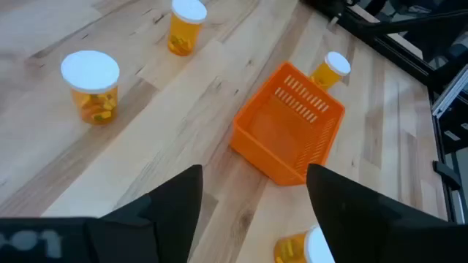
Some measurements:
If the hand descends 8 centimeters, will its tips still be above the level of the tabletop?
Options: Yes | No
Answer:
Yes
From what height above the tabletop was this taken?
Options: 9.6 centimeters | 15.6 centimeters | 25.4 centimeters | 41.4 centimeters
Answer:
25.4 centimeters
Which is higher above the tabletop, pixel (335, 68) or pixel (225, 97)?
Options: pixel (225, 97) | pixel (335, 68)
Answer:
pixel (335, 68)
